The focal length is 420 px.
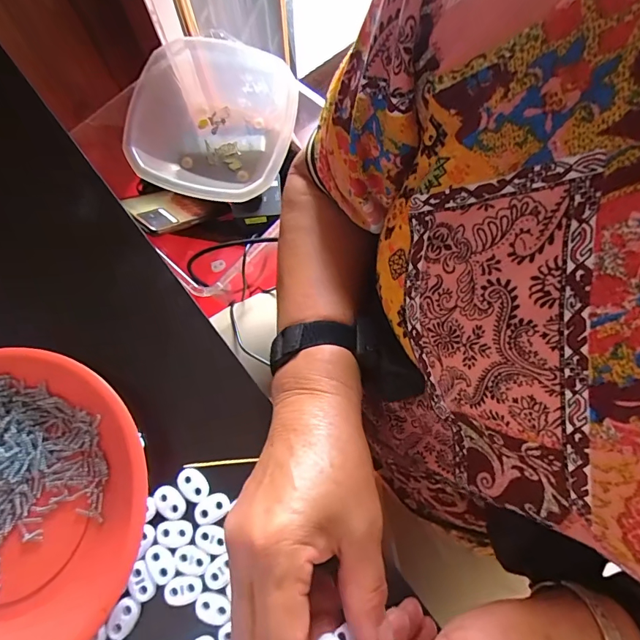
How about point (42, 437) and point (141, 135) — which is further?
point (141, 135)

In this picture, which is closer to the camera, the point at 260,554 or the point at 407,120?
the point at 260,554

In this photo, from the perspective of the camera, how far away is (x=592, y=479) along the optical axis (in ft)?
0.617

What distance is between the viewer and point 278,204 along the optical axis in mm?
605

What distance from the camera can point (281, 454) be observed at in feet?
0.709

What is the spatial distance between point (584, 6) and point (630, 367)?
13.2 centimetres

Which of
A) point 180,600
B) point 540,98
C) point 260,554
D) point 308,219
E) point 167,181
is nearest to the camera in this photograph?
point 540,98

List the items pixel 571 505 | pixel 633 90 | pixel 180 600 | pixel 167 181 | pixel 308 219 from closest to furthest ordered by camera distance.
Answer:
pixel 633 90 → pixel 571 505 → pixel 180 600 → pixel 308 219 → pixel 167 181

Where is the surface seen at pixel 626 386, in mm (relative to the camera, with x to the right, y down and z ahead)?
(123, 26, 169)

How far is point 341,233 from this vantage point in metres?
0.322

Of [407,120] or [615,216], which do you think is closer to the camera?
[615,216]

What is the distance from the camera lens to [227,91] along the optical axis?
0.588 meters

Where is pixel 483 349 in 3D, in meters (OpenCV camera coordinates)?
(0.077, 0.013, 0.199)

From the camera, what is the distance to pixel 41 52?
531mm

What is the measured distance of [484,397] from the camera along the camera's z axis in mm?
210

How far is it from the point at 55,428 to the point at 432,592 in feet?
1.201

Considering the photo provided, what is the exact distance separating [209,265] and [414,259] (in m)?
0.455

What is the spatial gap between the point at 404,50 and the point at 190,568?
12.21 inches

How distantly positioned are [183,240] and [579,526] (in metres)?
0.580

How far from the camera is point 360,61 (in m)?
0.238

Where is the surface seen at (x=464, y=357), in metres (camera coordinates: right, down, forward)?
(0.071, 0.018, 0.206)

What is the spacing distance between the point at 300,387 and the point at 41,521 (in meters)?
0.190

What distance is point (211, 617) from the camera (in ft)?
0.836
